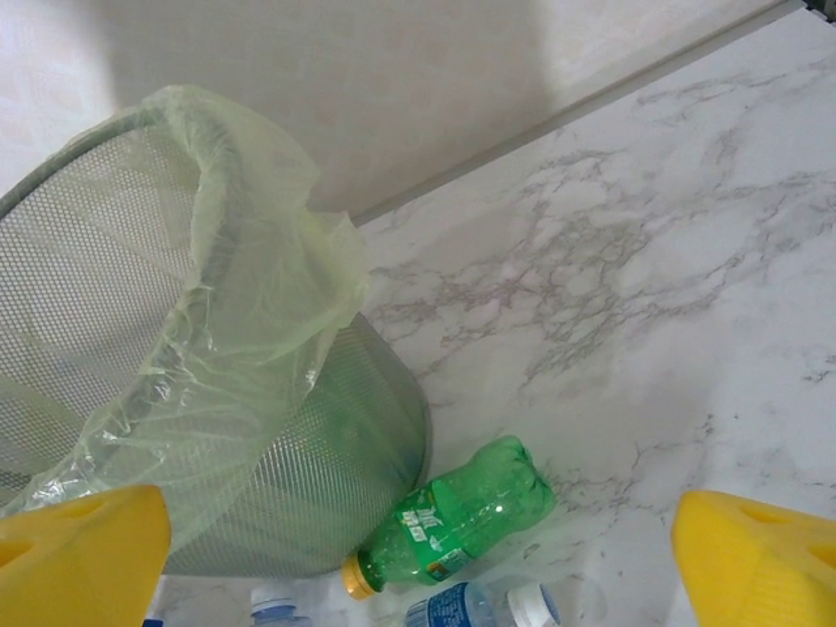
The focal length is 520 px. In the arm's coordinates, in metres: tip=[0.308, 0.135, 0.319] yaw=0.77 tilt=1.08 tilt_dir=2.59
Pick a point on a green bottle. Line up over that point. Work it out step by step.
Green bottle: pixel (457, 516)
Going straight down, the gripper lands at: (628, 621)
Error right in the picture: about -0.088 m
Error up in the picture: about 0.059 m
Picture right, in the arm's axes = (cos(yaw), sin(yaw)) = (cos(0.77), sin(0.77)) = (0.718, 0.696)
Picture up, in the arm's axes = (-sin(yaw), cos(yaw)) = (-0.696, 0.718)
Move = error right * picture right + error up * picture up = -0.088 * (0.718, 0.696) + 0.059 * (-0.696, 0.718) = (-0.104, -0.019) m
New position = tip + move = (0.308, 0.135) + (-0.104, -0.019) = (0.204, 0.116) m
Length of the move = sqrt((-0.104)^2 + (-0.019)^2) = 0.106 m
Lined up before moving (within 0.02 m)? 0.106 >= 0.02, so no
